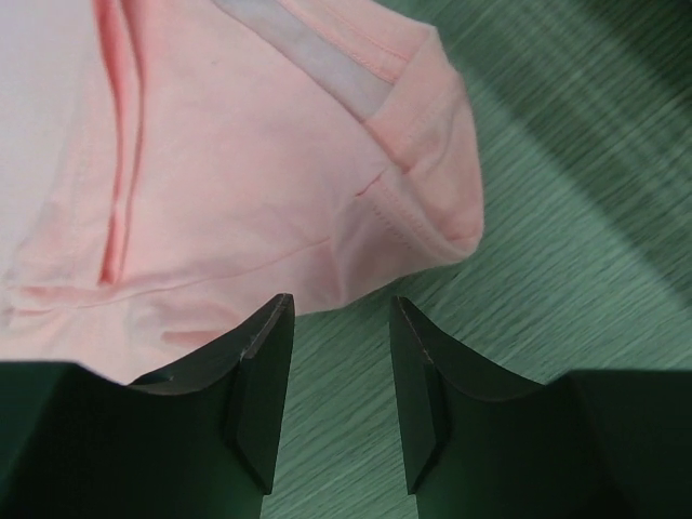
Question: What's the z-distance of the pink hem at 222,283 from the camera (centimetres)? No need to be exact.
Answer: The camera is 19 centimetres from the pink hem at 222,283.

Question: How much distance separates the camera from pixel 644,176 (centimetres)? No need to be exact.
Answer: Looks like 14 centimetres.

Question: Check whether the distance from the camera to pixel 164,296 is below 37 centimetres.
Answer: Yes

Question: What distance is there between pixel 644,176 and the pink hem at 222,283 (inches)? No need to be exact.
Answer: Approximately 7 inches.

